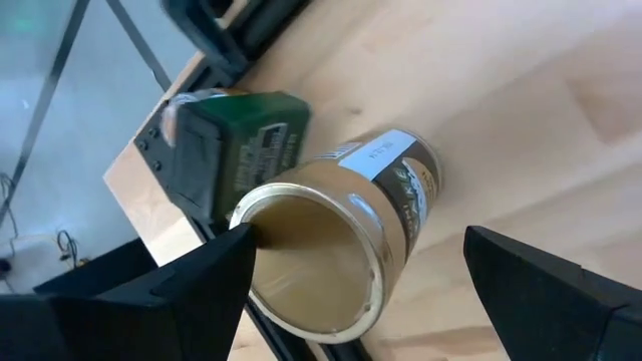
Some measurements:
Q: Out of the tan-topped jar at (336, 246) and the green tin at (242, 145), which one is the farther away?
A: green tin
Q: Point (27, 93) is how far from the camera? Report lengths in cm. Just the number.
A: 207.4
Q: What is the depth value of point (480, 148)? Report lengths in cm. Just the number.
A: 17.1
